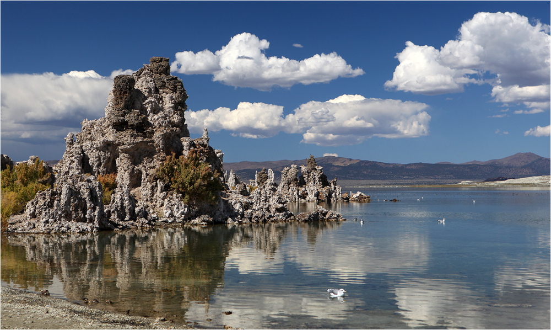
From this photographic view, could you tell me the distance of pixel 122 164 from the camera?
4925 cm

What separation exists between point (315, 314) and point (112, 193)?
36.6m

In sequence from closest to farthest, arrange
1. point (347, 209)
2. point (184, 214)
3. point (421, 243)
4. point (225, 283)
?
point (225, 283) → point (421, 243) → point (184, 214) → point (347, 209)

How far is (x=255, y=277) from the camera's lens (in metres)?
21.2

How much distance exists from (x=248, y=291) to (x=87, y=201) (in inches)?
929

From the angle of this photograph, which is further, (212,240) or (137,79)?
(137,79)

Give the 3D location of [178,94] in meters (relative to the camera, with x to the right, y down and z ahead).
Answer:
(-12.41, -9.04, 60.38)

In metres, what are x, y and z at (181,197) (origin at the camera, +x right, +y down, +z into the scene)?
(-8.97, 3.06, 44.91)

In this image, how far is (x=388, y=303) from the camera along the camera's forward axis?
1650cm

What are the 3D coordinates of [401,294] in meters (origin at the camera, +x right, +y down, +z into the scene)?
(4.79, 4.89, 17.91)

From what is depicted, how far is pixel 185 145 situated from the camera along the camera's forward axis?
51.5 metres

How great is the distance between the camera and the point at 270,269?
23141mm

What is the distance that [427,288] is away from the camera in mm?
19000

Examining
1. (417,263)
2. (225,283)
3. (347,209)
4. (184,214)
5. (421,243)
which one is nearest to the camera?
(225,283)

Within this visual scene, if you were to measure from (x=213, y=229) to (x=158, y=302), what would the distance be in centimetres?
2608

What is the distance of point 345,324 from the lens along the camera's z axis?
1412 cm

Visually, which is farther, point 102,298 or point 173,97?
point 173,97

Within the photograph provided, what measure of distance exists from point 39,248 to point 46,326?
60.3 feet

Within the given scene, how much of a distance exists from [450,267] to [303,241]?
12.6 meters

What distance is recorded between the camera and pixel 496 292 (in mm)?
18516

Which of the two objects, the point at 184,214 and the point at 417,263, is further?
the point at 184,214

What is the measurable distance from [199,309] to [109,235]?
74.5 ft

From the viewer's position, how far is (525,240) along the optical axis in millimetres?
35562
